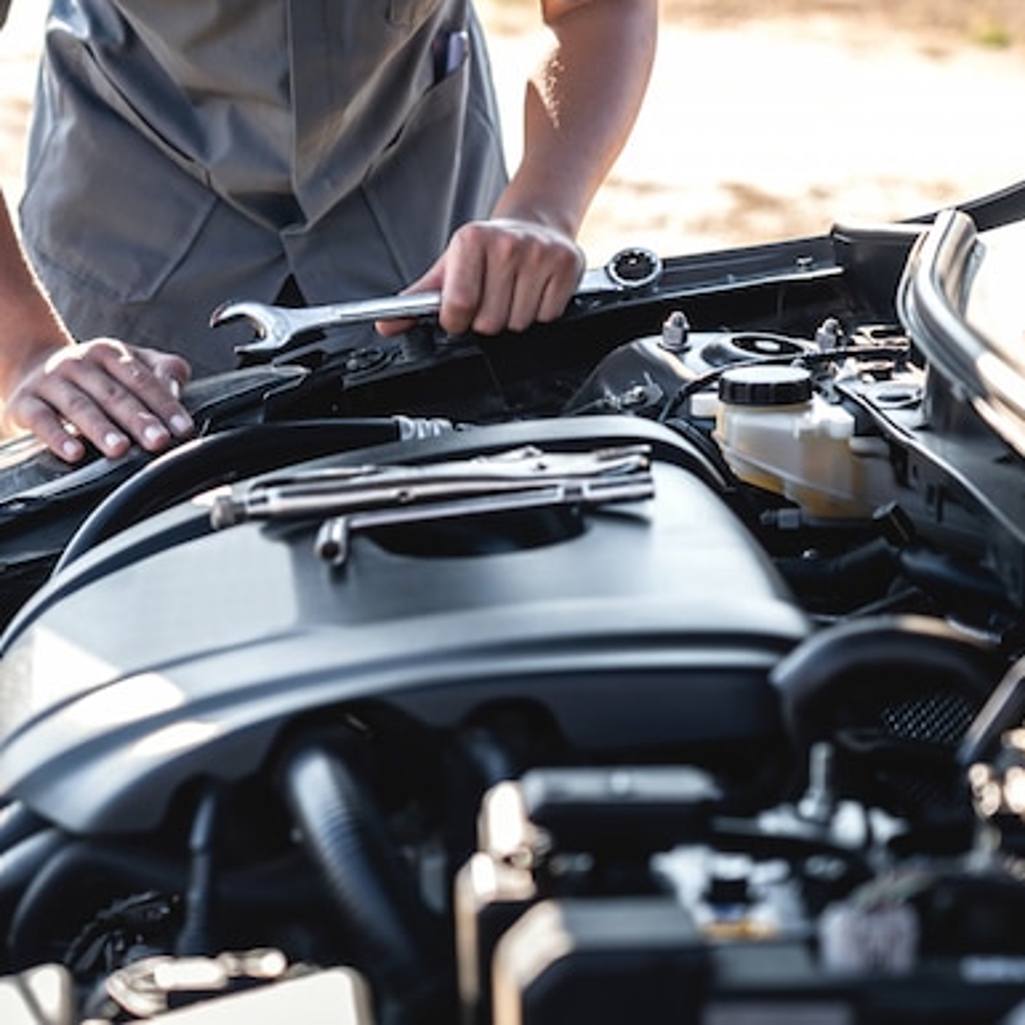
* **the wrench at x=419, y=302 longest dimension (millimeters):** 362
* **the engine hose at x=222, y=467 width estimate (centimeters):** 3
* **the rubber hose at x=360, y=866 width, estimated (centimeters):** 4
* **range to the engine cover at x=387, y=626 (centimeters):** 201
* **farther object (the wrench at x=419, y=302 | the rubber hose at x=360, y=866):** wrench
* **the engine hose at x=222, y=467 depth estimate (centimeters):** 241
